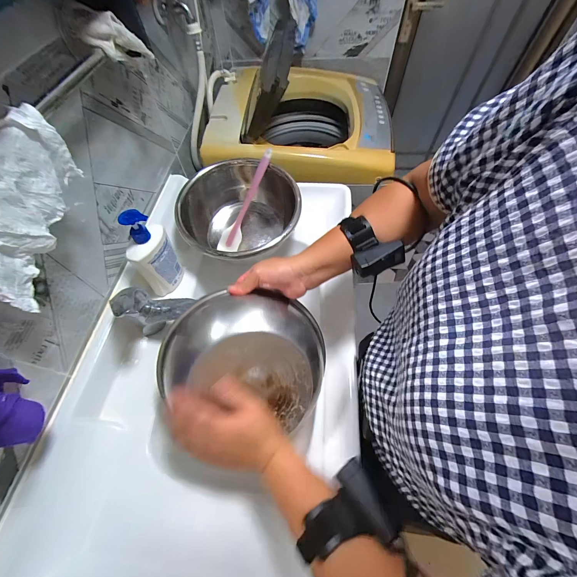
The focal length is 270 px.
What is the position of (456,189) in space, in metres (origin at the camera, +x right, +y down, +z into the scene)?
(0.171, -0.101, 0.274)

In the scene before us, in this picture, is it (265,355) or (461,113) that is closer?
(265,355)

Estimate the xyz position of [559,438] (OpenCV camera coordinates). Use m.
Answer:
(0.130, 0.072, 0.131)

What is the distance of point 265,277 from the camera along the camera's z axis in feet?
1.24

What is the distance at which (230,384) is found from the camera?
0.34 meters

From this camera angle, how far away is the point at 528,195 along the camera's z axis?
184 millimetres

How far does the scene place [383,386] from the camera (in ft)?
0.99

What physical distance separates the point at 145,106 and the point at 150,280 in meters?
0.40

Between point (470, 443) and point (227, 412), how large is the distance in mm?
262

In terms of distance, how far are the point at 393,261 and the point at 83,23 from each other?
555 millimetres

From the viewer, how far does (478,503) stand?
0.15 m

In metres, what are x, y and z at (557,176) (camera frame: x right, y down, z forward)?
(0.168, -0.070, 0.170)

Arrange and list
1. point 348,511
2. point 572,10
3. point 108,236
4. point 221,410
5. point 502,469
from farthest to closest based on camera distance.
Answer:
point 572,10, point 108,236, point 221,410, point 348,511, point 502,469

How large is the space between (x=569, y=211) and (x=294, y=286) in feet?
0.92

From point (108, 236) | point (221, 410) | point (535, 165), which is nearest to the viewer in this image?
point (535, 165)

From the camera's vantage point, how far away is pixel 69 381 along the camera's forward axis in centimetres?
43.9

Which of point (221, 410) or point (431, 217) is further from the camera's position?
point (431, 217)

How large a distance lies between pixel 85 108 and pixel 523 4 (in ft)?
4.76

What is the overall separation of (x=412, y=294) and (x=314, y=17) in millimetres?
1099

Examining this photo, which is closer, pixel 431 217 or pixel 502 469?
pixel 502 469

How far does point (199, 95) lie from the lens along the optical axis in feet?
2.61

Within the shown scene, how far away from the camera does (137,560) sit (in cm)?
36.0

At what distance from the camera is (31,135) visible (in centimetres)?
29.3
